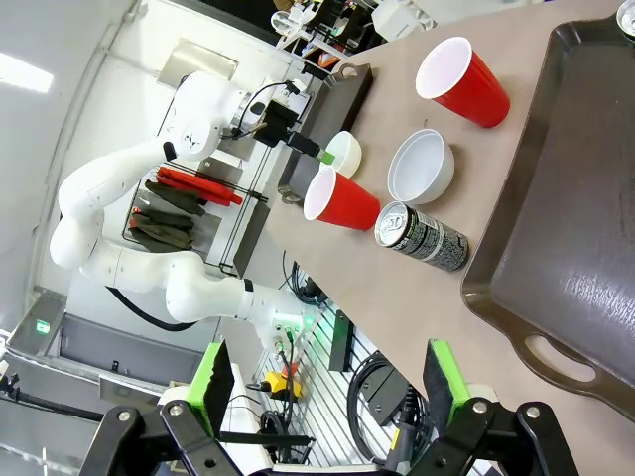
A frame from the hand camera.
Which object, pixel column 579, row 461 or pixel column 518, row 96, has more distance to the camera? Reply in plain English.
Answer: Pixel column 518, row 96 lies farther out.
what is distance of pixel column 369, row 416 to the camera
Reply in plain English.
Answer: Roughly 2.2 ft.
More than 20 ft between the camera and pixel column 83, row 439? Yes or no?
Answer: no
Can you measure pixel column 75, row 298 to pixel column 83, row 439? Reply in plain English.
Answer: approx 6.1 ft
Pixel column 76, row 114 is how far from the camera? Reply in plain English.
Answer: Looks like 11.3 ft.
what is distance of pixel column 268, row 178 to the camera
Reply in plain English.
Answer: 14.5 ft, roughly.
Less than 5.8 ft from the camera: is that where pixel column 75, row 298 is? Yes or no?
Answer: no
